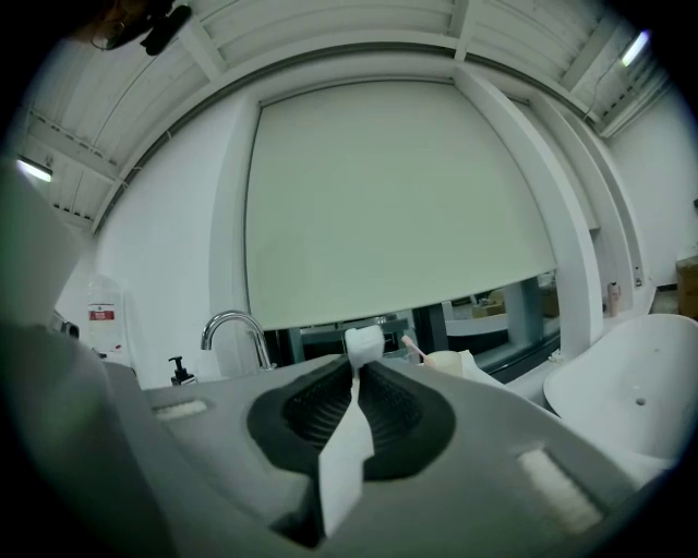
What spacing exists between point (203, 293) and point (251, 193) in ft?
1.820

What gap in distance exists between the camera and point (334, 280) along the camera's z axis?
628 millimetres

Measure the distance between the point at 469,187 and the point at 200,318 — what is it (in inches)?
49.88

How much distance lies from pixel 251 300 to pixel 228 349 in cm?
22.5

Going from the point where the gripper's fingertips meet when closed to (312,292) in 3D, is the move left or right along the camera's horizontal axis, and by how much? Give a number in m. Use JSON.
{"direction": "left", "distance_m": 0.141}

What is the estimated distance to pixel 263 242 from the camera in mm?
683

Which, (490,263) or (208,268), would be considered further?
(490,263)

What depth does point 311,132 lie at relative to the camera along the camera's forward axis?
2.488 feet

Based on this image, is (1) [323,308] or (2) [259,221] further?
(2) [259,221]

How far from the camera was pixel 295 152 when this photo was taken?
0.744 meters

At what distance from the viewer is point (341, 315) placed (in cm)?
60.7

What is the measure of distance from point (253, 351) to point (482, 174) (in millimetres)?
1406

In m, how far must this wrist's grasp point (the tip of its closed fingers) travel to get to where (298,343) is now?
1.147

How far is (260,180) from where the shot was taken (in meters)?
0.740

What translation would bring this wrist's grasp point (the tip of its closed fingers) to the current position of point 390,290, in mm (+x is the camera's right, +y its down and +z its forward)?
(157, 1, 498)

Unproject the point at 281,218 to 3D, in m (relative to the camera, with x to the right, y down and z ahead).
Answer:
(-0.309, -0.259, 0.690)

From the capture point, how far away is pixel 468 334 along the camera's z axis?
1075mm

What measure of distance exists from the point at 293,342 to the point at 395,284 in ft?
2.644

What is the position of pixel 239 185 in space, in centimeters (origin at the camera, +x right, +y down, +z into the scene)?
(-57.9, -47.1, 70.3)

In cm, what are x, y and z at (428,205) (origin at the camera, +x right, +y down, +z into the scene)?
(33.0, -30.2, 63.7)

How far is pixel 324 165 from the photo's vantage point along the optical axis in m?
0.710

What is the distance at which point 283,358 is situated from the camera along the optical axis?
820 millimetres

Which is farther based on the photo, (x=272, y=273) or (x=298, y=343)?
(x=298, y=343)

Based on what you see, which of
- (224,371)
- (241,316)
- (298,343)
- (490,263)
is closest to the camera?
(241,316)

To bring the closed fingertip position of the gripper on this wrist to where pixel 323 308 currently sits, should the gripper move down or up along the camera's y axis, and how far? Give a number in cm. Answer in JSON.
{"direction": "down", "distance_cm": 7.3}

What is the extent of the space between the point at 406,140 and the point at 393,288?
775mm

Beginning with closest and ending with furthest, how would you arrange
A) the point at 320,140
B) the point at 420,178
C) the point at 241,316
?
the point at 241,316
the point at 420,178
the point at 320,140
